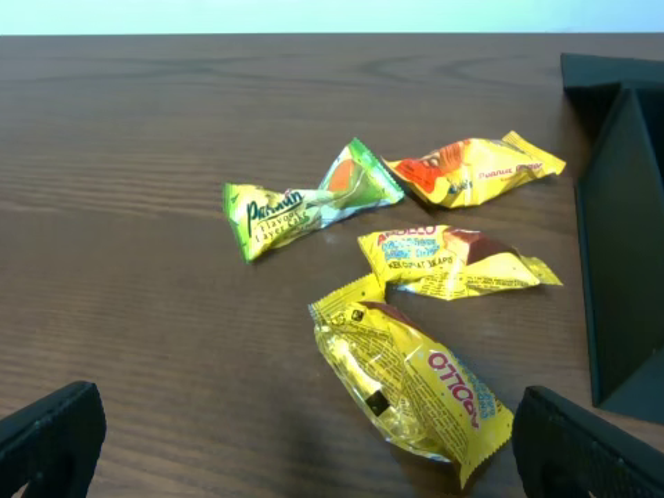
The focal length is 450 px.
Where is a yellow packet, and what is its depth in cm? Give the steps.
Location: (435, 410)
Edge pixels: (321, 299), (483, 459)
Apparent span = √((483 - 321)² + (459 - 299)²) = 228 px
True span ≈ 10.5 cm
Depth = focal length × true span / apparent span = 450 × 10.5 / 228 = 20.7 cm
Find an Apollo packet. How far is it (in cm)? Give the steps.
Location: (472, 170)
Edge pixels: (469, 138), (485, 200)
Apparent span = √((485 - 469)² + (200 - 138)²) = 64 px
True span ≈ 4.5 cm
Depth = focal length × true span / apparent span = 450 × 4.5 / 64 = 31.6 cm
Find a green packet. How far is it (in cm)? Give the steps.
Location: (271, 216)
Edge pixels: (231, 225), (381, 165)
Apparent span = √((381 - 231)² + (225 - 165)²) = 162 px
True span ≈ 11.3 cm
Depth = focal length × true span / apparent span = 450 × 11.3 / 162 = 31.4 cm
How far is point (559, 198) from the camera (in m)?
0.328
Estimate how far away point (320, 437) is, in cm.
22.1
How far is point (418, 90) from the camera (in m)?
0.449
